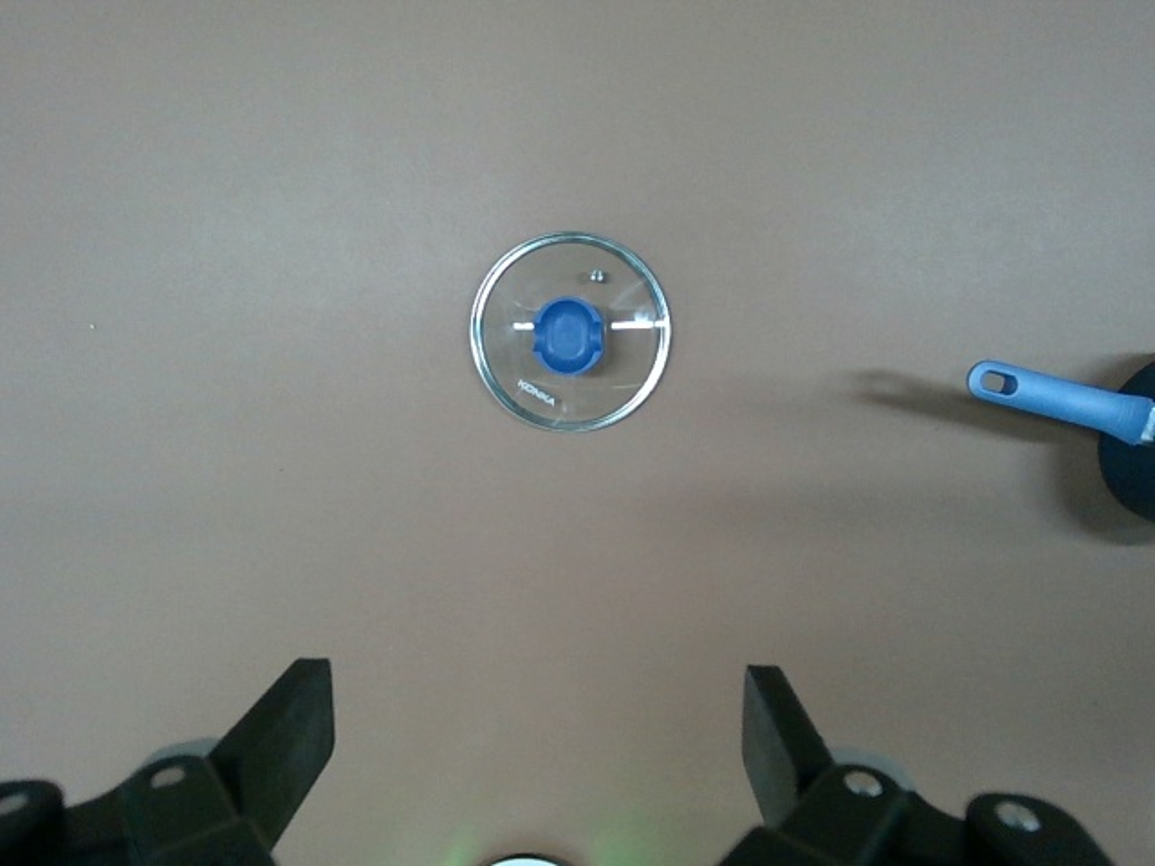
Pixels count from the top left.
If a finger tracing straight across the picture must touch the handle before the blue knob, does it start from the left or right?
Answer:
right
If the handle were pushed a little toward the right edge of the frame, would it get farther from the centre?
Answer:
yes
